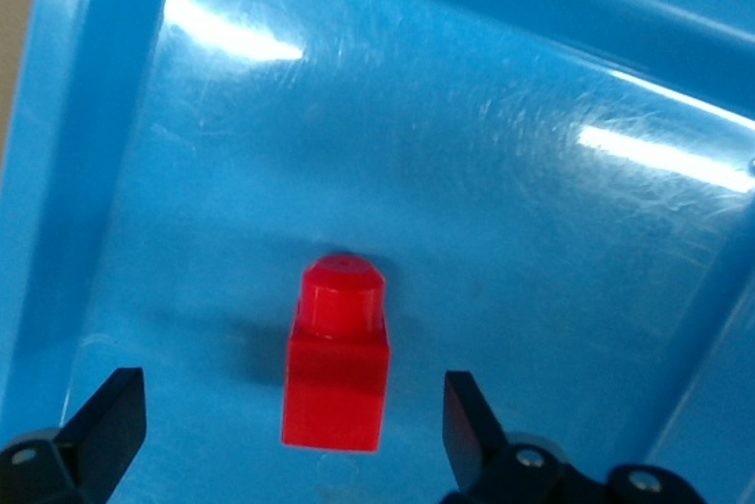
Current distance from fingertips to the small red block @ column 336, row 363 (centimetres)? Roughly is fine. 2 centimetres.
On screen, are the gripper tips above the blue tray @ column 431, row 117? No.
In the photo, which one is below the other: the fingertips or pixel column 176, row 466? Pixel column 176, row 466.
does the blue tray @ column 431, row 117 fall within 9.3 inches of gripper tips Yes.
